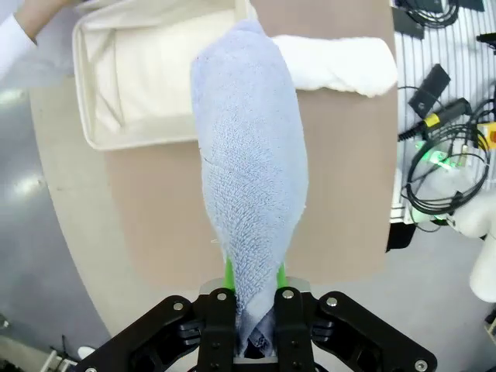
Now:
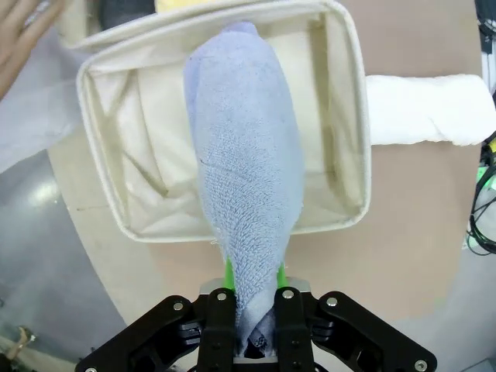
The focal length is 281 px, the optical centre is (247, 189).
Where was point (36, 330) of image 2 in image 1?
[10, 316]
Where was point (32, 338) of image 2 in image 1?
[6, 324]
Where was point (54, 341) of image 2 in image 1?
[27, 328]
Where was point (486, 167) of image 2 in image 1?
[423, 142]
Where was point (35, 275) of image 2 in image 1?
[12, 257]
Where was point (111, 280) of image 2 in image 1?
[84, 262]
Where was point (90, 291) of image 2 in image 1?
[63, 274]
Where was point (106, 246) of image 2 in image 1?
[82, 228]
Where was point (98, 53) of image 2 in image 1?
[90, 13]
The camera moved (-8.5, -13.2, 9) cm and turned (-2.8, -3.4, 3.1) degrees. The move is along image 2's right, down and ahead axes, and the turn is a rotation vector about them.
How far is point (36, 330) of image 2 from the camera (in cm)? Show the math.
Same point in image 1: (10, 316)
Lens distortion: too large to triangulate
Estimated depth ≈ 229.5 cm
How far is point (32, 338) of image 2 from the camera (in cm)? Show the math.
Same point in image 1: (6, 324)
Lens distortion: too large to triangulate
Estimated depth ≈ 241.1 cm
